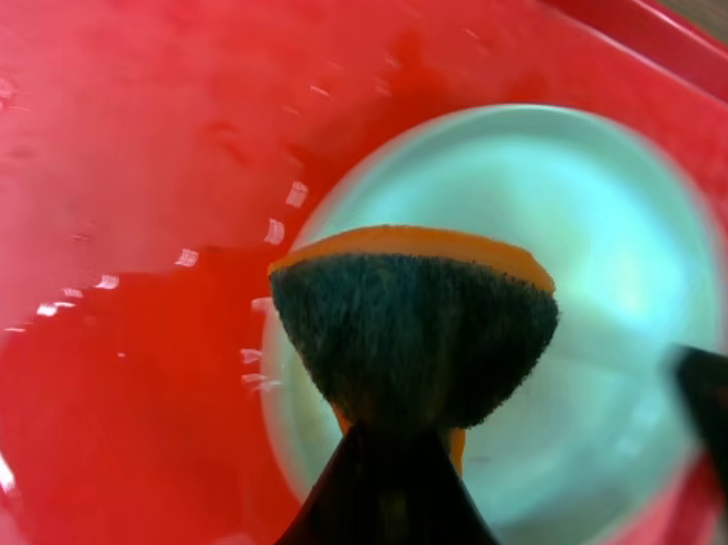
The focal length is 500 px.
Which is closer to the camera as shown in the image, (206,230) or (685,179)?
(206,230)

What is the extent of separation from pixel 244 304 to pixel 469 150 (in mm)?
101

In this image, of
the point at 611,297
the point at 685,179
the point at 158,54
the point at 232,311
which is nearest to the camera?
the point at 158,54

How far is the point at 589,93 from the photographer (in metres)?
0.21

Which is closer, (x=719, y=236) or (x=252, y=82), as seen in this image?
(x=252, y=82)

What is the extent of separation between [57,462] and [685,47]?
0.977ft

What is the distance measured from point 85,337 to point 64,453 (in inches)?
1.58

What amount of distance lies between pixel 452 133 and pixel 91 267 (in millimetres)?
133

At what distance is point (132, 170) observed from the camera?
6.40 inches

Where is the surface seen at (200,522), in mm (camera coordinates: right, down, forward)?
(-61, 93, 189)

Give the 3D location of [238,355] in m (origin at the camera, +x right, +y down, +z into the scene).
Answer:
(-0.045, 0.030, 0.183)

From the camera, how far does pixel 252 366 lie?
7.30 inches

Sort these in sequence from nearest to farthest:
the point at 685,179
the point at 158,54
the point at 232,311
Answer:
the point at 158,54
the point at 232,311
the point at 685,179

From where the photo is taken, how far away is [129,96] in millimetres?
159

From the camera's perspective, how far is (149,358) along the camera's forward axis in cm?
17.3

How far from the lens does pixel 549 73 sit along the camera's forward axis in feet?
0.67

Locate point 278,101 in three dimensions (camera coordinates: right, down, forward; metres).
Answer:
(-0.029, -0.058, 0.173)

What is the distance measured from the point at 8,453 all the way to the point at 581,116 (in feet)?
0.77

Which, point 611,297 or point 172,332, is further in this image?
point 611,297

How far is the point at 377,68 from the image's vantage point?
0.596 feet

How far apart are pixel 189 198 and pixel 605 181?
6.37 inches

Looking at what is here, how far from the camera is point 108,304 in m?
0.17

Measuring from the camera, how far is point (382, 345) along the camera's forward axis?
77mm
